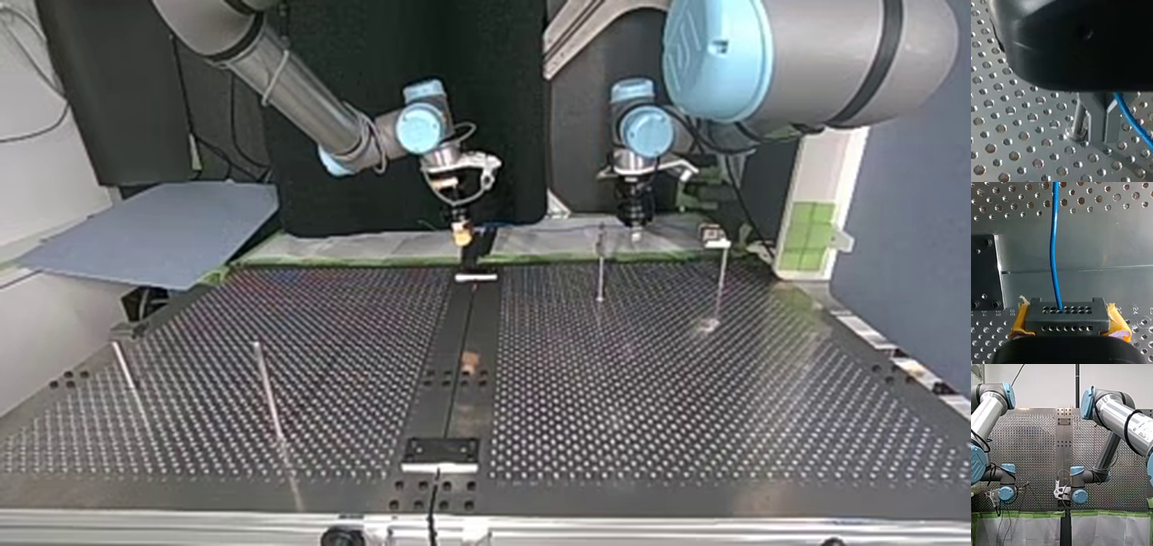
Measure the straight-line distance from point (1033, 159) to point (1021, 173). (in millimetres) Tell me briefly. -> The 3D distance between point (1033, 159) and point (1021, 173) comes to 15 mm.
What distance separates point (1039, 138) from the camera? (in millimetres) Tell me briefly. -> Measured from the camera, point (1039, 138) is 289 mm away.
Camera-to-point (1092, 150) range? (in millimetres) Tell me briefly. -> From the lens, point (1092, 150) is about 286 mm away.
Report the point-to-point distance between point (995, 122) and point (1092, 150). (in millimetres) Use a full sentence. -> A straight line from point (995, 122) to point (1092, 150) would be 84 mm long.
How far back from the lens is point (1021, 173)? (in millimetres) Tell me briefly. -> The depth of point (1021, 173) is 272 mm.
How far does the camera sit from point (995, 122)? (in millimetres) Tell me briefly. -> Looking through the camera, point (995, 122) is about 295 mm away.
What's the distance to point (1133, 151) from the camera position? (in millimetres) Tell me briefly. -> The photo places point (1133, 151) at a depth of 288 mm.
